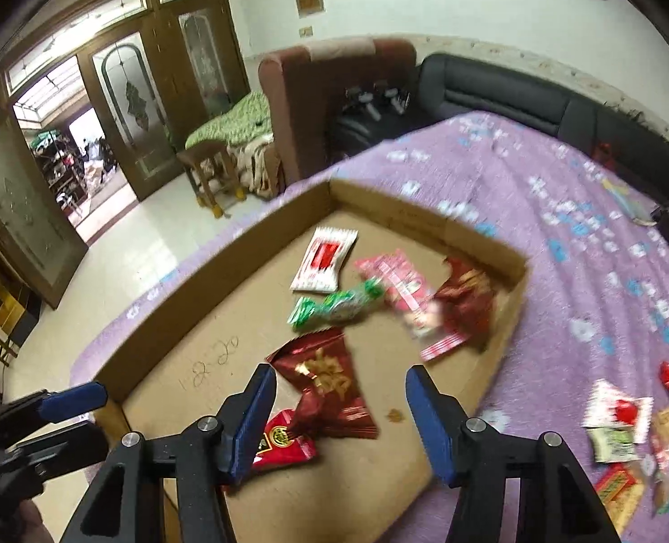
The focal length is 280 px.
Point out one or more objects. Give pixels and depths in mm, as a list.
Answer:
- shallow cardboard tray [208,275]: 214 mm
- green candy [337,305]: 185 mm
- pink packet [402,283]: 189 mm
- white-red packet [324,265]: 219 mm
- bright red candy [282,443]: 131 mm

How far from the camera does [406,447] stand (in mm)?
133

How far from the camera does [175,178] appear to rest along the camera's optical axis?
250.0 cm

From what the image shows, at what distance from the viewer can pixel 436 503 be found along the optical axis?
10.8cm

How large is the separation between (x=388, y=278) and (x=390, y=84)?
1505 mm

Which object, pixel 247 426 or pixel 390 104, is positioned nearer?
pixel 247 426

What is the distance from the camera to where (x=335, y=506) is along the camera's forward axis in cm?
11.4

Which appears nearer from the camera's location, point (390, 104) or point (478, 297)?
point (478, 297)

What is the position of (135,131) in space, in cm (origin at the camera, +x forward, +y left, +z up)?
(196.6, 195.5, 144.2)

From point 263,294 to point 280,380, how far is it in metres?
0.08

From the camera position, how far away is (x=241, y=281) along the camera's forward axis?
23.8 centimetres

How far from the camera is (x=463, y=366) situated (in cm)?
16.1

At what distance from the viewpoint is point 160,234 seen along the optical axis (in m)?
1.81

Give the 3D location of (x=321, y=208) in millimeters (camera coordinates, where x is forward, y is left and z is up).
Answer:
(278, 14, 64)

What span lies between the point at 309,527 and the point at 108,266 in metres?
2.44

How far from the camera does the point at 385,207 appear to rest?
0.24 m

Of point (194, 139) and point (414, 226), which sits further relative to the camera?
point (194, 139)

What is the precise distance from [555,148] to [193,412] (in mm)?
688
